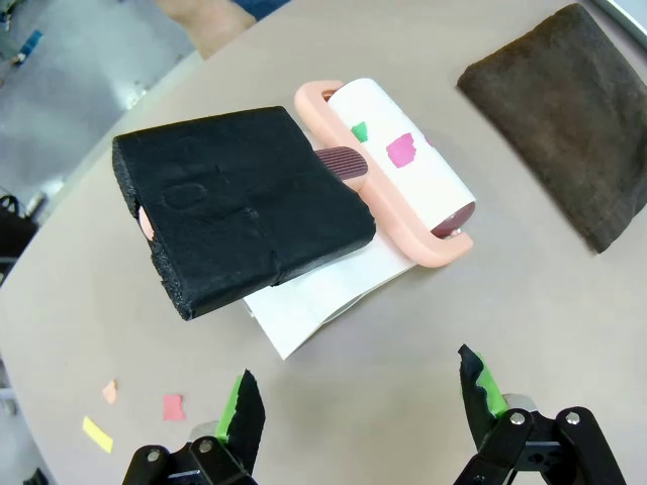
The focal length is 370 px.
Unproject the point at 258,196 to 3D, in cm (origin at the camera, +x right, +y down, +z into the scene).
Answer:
(-2.5, -2.0, 13.8)

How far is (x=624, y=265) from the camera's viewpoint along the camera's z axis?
0.208 meters

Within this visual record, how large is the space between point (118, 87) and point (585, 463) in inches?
70.92

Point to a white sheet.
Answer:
(314, 297)

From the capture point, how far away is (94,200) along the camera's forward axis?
0.990 feet

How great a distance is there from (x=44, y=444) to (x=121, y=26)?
162.5 centimetres

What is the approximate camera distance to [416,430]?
0.218 meters

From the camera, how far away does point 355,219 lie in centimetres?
15.1

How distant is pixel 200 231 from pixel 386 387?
166 millimetres

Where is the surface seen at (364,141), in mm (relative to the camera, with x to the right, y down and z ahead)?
(23, -59, 199)

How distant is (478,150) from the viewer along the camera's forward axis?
24.4cm

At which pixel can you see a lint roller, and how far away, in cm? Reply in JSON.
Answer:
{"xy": [404, 163], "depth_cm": 19.2}

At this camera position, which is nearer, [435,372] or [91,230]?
[435,372]

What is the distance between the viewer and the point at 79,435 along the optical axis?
0.263m

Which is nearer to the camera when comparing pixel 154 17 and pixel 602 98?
pixel 602 98

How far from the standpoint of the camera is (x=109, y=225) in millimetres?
292

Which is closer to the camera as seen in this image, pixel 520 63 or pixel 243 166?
pixel 243 166

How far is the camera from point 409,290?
0.236 metres

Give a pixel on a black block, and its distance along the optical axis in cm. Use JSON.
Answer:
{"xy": [244, 207], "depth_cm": 13.3}

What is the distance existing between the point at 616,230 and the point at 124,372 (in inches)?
15.45
